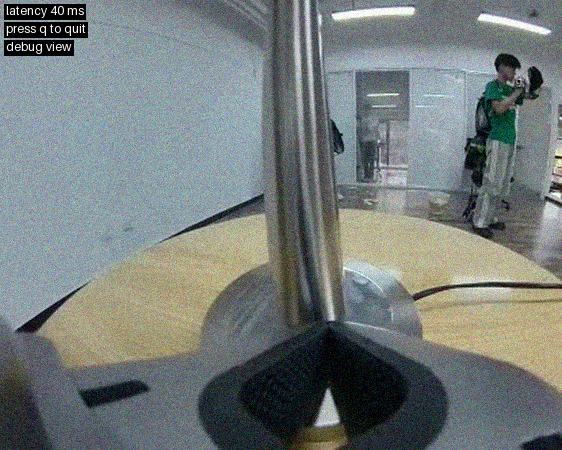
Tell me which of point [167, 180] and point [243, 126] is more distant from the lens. point [243, 126]
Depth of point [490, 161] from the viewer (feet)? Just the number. 4.1
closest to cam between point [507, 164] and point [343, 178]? point [507, 164]
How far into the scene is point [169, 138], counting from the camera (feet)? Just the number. 6.9
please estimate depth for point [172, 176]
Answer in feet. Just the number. 7.2
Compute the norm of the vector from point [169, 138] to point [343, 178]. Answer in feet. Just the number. 11.2
